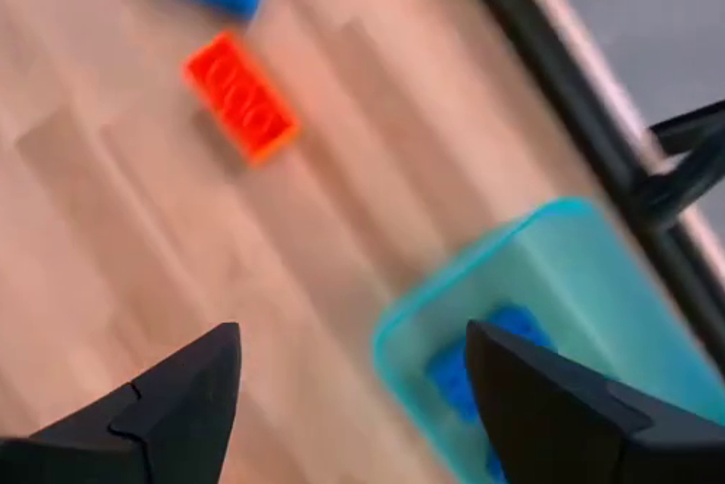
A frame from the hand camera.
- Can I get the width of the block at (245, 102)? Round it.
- around 0.03 metres
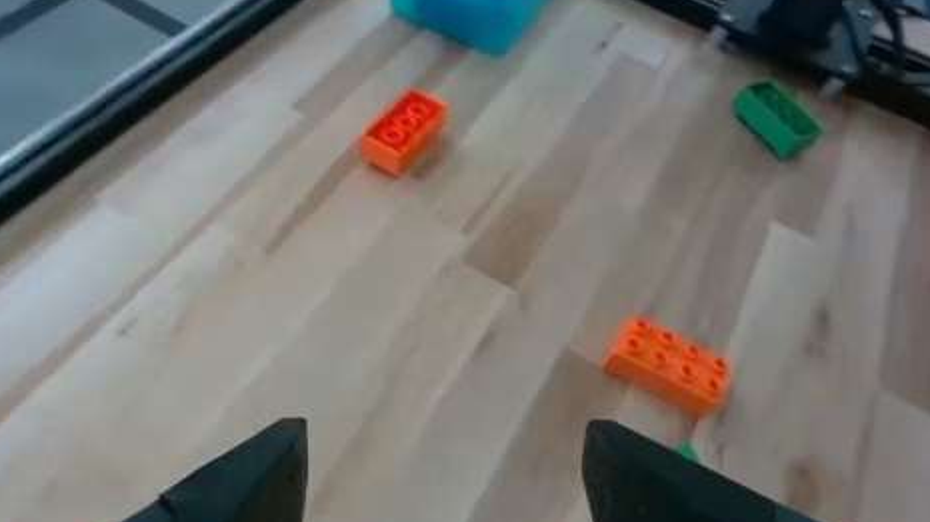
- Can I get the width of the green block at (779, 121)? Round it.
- around 0.04 metres
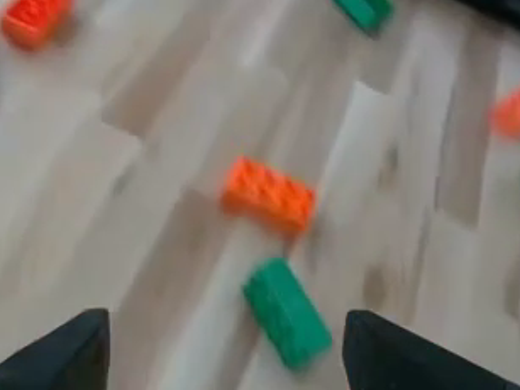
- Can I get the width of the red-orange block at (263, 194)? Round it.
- around 0.03 metres
